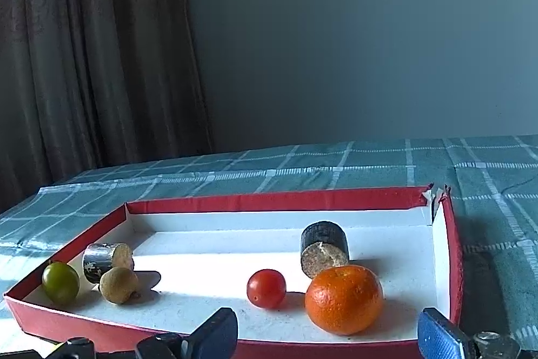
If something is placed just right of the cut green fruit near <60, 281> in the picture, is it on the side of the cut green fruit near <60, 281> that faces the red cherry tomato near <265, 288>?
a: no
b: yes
b
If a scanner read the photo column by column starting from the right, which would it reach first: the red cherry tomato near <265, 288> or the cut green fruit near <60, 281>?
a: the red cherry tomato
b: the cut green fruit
a
